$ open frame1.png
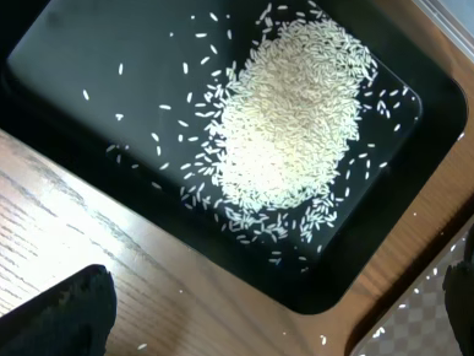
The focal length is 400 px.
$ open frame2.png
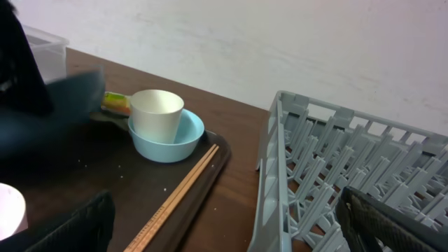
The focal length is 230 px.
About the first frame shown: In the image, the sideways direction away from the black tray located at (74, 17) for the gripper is right.
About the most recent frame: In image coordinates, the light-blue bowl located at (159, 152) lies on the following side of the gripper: left.
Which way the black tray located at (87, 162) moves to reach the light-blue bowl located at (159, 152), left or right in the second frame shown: right.
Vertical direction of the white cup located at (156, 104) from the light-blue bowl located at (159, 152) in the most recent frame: up
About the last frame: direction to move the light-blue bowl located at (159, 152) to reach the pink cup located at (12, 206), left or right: left
